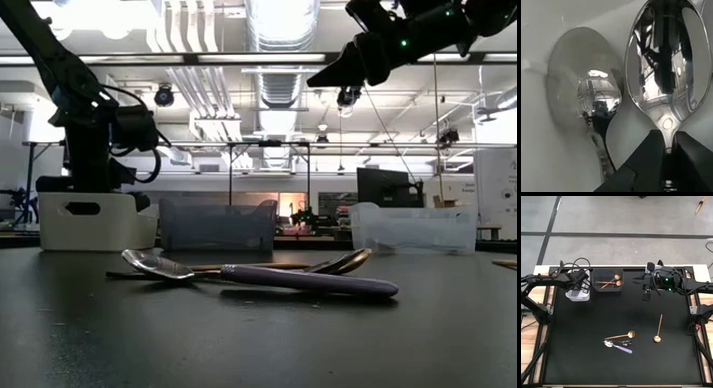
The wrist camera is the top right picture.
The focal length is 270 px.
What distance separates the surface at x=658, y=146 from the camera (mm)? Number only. 86
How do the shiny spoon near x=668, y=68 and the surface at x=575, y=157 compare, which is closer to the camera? shiny spoon near x=668, y=68
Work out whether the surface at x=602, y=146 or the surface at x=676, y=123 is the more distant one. surface at x=602, y=146
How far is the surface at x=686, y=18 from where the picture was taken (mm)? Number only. 106
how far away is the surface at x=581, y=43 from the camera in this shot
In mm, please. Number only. 129
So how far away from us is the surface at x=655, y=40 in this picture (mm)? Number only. 110
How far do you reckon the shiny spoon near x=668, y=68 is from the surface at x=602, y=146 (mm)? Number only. 49
